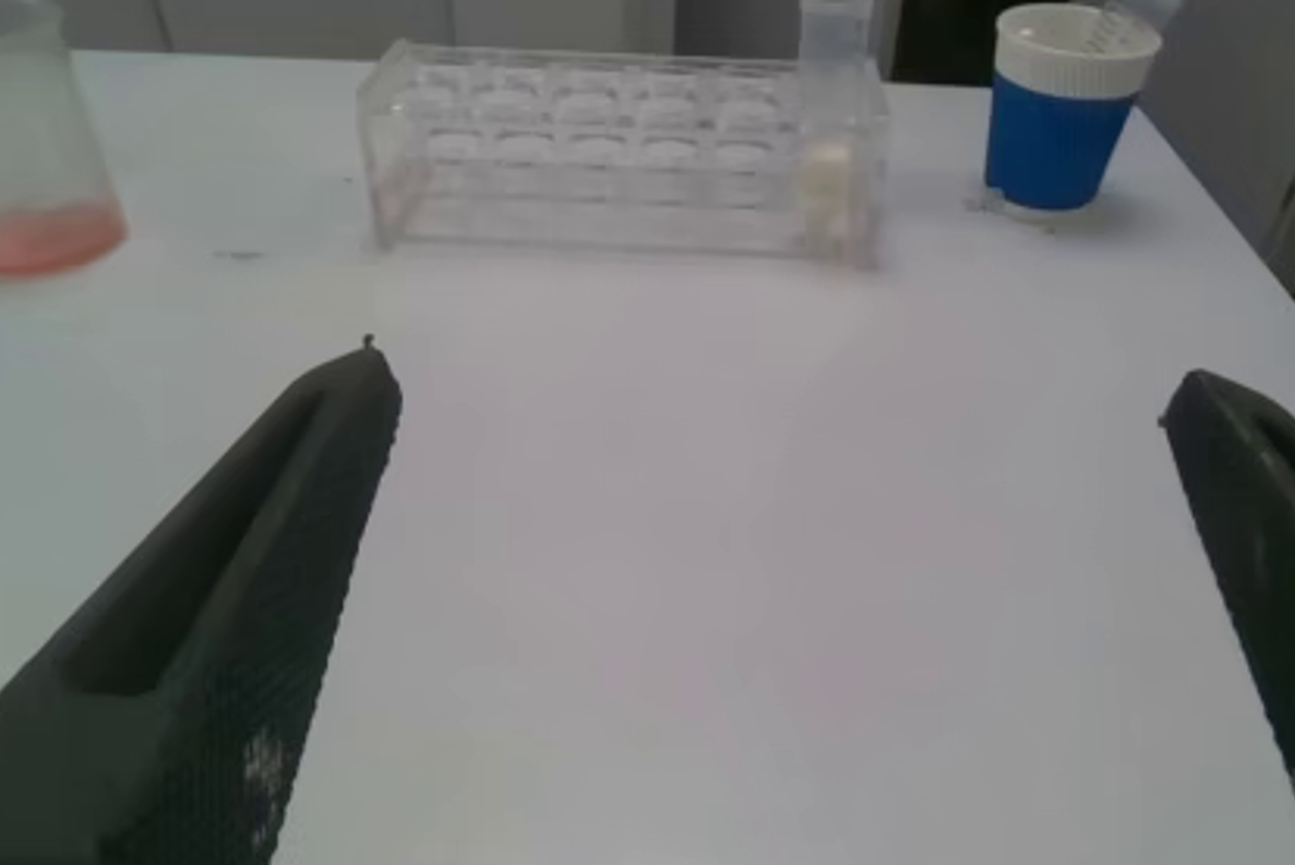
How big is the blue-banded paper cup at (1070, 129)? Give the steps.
True size: about 10.2 cm
Opposite edges: (1064, 209), (1080, 7)
Size in the image = sqrt((1080 - 1064)^2 + (209 - 7)^2) = 203 px
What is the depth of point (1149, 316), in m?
0.456
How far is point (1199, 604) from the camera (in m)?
0.328
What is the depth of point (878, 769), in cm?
28.0
